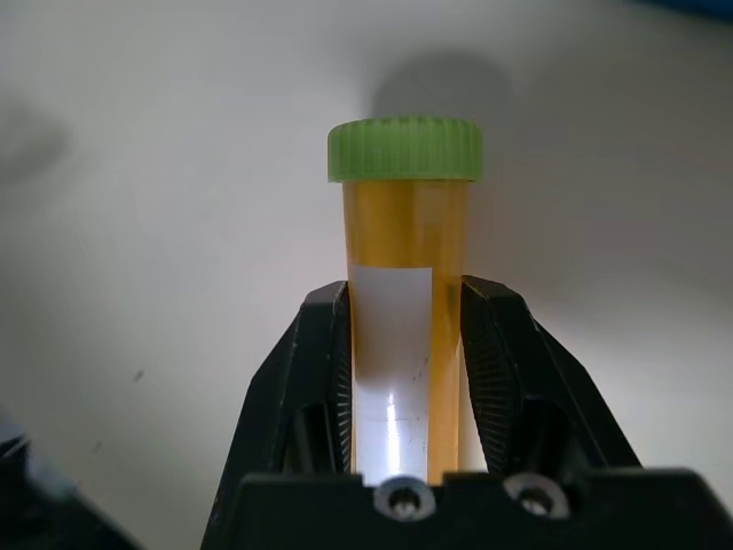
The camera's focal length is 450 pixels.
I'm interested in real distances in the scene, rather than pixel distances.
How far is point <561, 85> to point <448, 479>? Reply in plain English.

Measured point to point, point <561, 85> and point <448, 479> are 0.092 m apart.

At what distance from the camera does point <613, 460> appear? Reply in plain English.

In camera coordinates, point <613, 460> has a depth of 0.060 m.

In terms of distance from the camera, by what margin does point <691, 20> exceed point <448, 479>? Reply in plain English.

Along the optical axis, point <691, 20> is offset behind point <448, 479> by 0.040 m.

